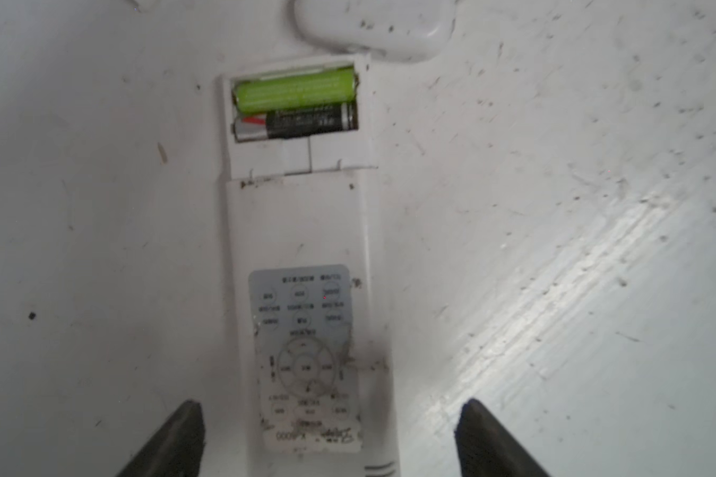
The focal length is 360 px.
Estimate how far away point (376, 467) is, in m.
0.126
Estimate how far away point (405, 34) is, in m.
0.112
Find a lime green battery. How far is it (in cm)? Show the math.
Location: (328, 86)
Opposite edges: (235, 100), (355, 83)
Apparent size = sqrt((355 - 235)^2 + (100 - 83)^2) = 121 px
True size: about 4.2 cm
Depth = focal length * true size / apparent size = 360 * 4.2 / 121 = 12.5 cm
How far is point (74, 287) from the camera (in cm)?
15.4
